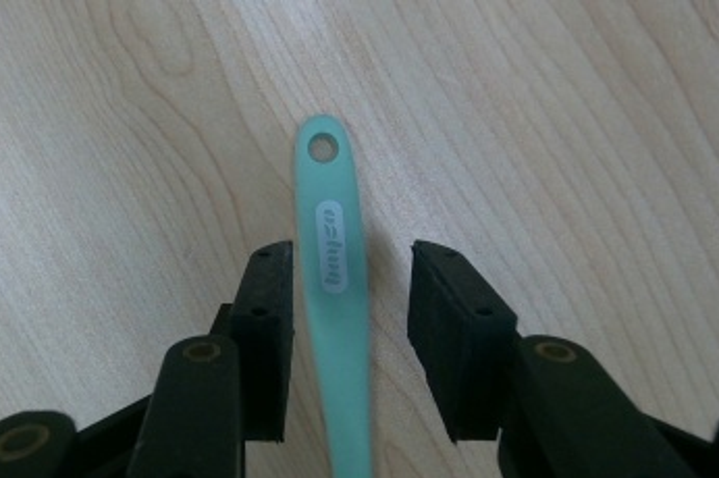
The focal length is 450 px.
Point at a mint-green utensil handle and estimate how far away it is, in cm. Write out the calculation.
Location: (333, 208)
Opposite edges: (307, 310), (367, 304)
Size in pixels = sqrt((367 - 307)^2 + (310 - 304)^2) = 60 px
Physical size ≈ 1.7 cm
Distance from the camera = focal length * physical size / size in pixels = 450 * 1.7 / 60 = 12.8 cm
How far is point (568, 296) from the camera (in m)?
0.130
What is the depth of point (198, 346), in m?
0.070
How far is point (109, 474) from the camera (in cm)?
6.0
